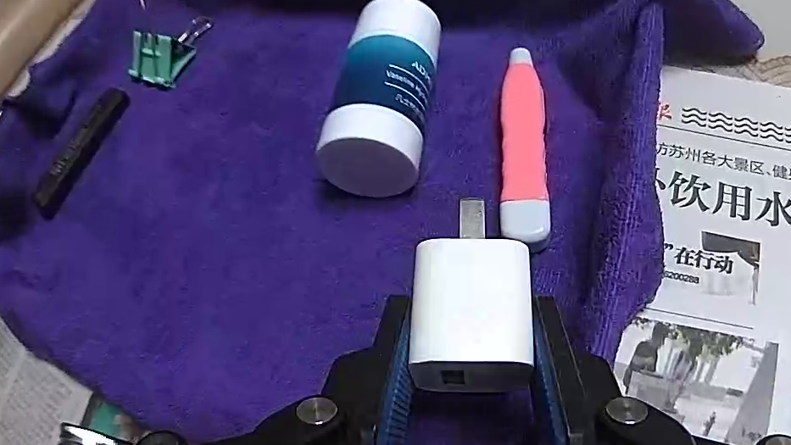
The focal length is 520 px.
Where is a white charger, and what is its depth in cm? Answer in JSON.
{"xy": [471, 336], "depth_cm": 10.1}
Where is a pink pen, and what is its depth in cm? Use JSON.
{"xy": [524, 207], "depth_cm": 16.4}
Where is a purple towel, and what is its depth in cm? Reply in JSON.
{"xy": [203, 275], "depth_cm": 17.7}
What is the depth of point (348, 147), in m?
0.163
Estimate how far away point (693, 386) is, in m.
0.140
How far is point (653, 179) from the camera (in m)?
0.145
